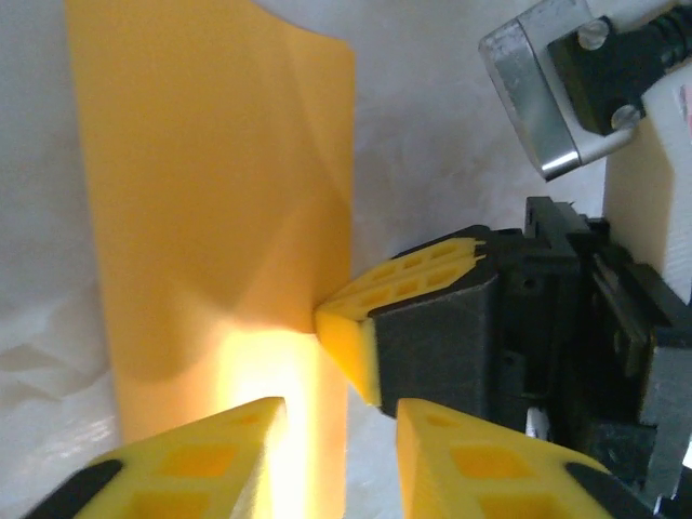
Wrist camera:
How much distance separates the camera from the point at 386,156? [cm] Format: JSON
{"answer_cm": 16.3}

please estimate depth for the point at 650,27
[cm] Format: JSON
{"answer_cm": 8.6}

If I'm looking through this camera, how far away is the point at 229,56? [cm] Format: JSON
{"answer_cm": 12.4}

Quick one: the point at 157,176 or the point at 377,228, which is farther out from the camera? Format: JSON
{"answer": "point at 377,228"}

How far from the camera would you say the point at 197,213 is? [cm] Format: JSON
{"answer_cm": 12.9}

From the viewpoint of this shot, is the point at 150,433 under 8 cm away? Format: JSON
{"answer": false}

